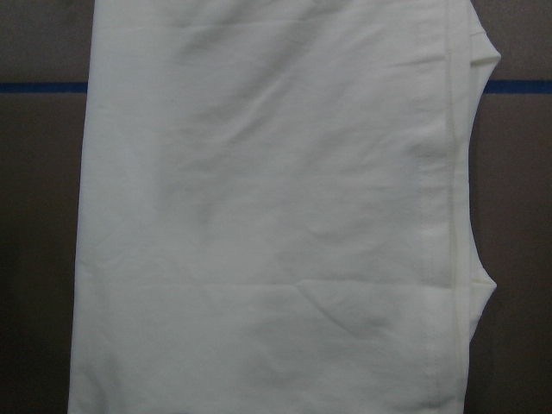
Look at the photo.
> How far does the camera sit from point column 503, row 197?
The camera is 0.287 m from point column 503, row 197.
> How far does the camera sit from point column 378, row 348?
The camera is 0.290 m from point column 378, row 348.
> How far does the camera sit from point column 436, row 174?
The camera is 0.287 m from point column 436, row 174.
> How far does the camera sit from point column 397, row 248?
The camera is 0.291 m from point column 397, row 248.
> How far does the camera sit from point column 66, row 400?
The camera is 0.349 m from point column 66, row 400.
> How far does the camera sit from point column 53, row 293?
The camera is 0.361 m from point column 53, row 293.
